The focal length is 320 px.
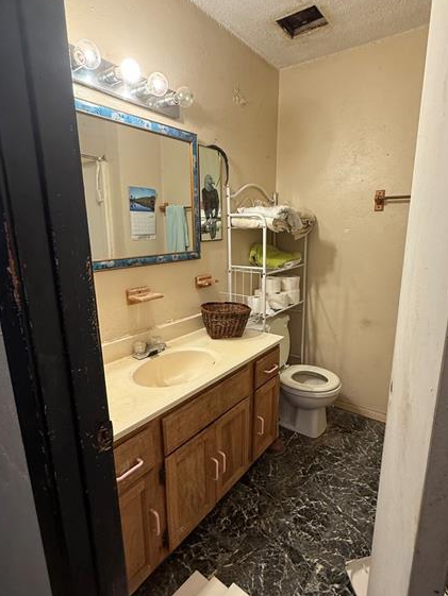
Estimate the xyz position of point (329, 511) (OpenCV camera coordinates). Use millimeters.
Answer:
(525, 1062, 1536)

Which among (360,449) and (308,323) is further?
(308,323)

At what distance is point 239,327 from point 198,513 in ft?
2.95

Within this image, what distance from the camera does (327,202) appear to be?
2.29 metres

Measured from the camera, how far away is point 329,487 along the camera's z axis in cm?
169

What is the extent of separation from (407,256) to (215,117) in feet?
5.20

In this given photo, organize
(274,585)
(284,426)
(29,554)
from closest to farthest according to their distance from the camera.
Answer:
(29,554) < (274,585) < (284,426)

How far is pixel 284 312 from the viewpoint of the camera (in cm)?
244

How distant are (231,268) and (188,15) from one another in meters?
1.33

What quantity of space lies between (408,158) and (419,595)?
2142 millimetres

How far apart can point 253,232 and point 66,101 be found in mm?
1873

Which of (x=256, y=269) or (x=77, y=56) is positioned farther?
(x=256, y=269)

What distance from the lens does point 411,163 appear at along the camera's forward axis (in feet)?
6.47

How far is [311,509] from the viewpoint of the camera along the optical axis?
155cm

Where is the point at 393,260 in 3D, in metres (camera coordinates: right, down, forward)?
(1.11, -0.24, 2.09)

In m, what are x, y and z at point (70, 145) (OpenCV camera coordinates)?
(-0.25, -0.25, 0.54)

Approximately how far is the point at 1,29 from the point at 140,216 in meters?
1.14

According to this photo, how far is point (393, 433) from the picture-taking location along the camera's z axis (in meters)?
0.71

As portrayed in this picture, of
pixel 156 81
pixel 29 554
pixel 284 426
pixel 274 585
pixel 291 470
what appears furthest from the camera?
pixel 284 426

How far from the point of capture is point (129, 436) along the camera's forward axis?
103 cm

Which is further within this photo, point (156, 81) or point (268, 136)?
point (268, 136)

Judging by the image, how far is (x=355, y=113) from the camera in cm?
208

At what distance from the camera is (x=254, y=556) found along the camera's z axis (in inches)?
52.0
